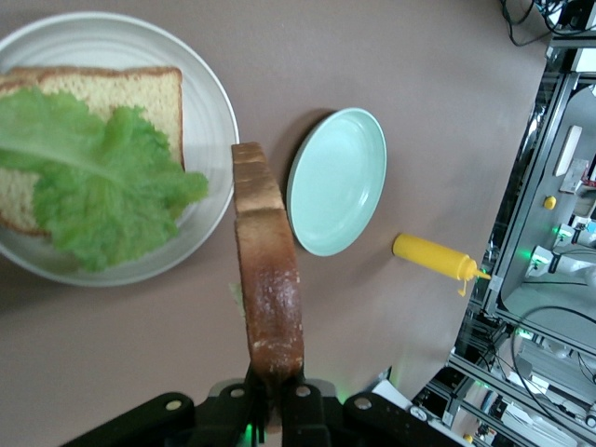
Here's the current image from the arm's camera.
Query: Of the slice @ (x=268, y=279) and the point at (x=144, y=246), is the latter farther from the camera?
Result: Yes.
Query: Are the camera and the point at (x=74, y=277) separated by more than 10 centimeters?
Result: Yes.
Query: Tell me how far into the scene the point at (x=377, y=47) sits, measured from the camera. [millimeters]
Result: 489
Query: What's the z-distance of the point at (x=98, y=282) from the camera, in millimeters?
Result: 287
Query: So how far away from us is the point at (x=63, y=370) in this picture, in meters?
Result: 0.312
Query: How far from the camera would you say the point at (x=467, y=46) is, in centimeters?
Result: 69.2
